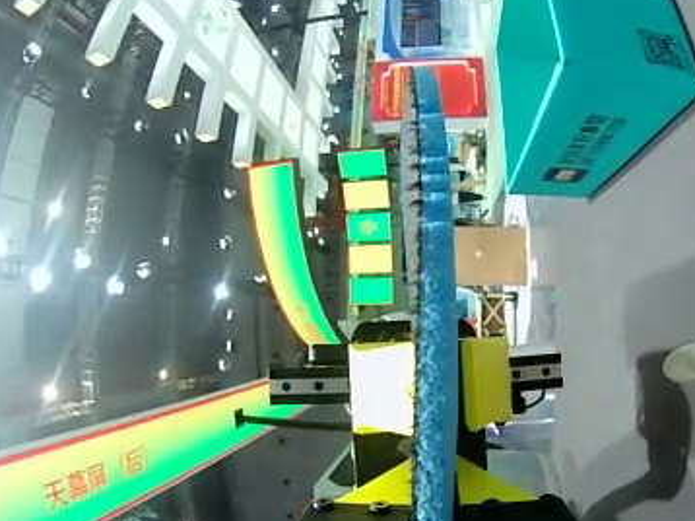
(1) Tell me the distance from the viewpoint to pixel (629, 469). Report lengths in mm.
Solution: 376 millimeters
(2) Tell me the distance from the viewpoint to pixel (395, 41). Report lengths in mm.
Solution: 7242 millimeters
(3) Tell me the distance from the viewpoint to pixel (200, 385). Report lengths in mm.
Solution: 6428 millimeters
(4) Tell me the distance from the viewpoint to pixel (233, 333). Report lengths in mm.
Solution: 7335 millimeters
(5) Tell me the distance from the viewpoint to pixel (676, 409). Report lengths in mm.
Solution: 292 millimeters
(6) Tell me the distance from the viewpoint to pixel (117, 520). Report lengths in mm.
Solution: 4292 millimeters
